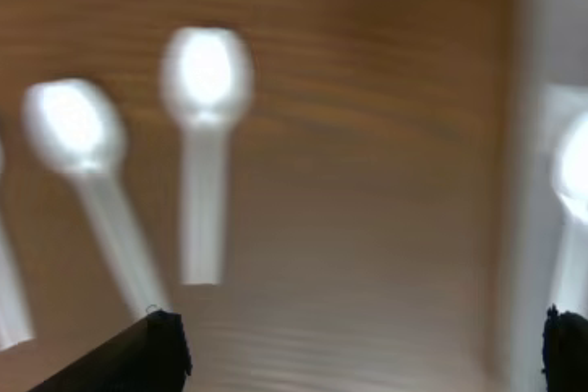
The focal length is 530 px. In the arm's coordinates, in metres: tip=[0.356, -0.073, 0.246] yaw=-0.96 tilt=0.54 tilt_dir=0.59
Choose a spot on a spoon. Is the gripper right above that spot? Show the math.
Spoon: at (75, 130)
Where the gripper would land: (350, 238)
Offset right in the image ≈ -0.186 m
Offset up in the image ≈ 0.069 m
Image right, in the arm's axes = (cos(yaw), sin(yaw)) = (cos(-0.96), sin(-0.96)) = (0.574, -0.819)
Image up, in the arm's axes = (-sin(yaw), cos(yaw)) = (0.819, 0.574)
Move = offset right × image right + offset up × image up = -0.186 × (0.574, -0.819) + 0.069 × (0.819, 0.574) = (-0.050, 0.192) m
Goal = tip + move = (0.356, -0.073) + (-0.050, 0.192) = (0.306, 0.119) m
Length of the move = √((-0.050)² + 0.192²) = 0.198 m
Lined up (within 0.02 m)? 0.198 ≥ 0.02, so no
